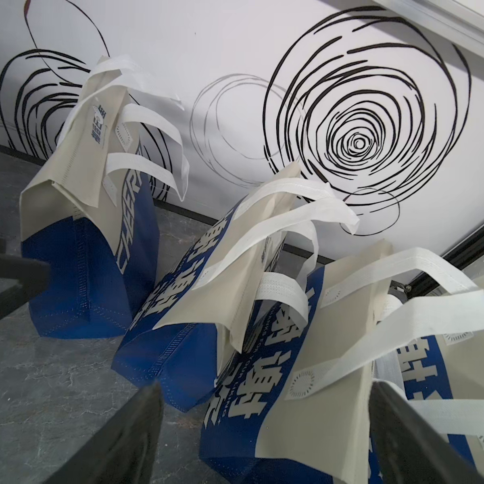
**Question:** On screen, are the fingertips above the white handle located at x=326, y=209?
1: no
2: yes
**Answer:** 1

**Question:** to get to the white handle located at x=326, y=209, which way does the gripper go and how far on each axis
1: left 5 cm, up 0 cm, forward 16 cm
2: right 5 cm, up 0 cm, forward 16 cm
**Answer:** 2

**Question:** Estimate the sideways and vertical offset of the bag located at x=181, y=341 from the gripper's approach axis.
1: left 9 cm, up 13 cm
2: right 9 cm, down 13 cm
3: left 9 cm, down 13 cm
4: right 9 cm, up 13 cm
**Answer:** 3

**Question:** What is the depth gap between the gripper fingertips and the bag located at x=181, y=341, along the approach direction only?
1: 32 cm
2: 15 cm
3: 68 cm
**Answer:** 2

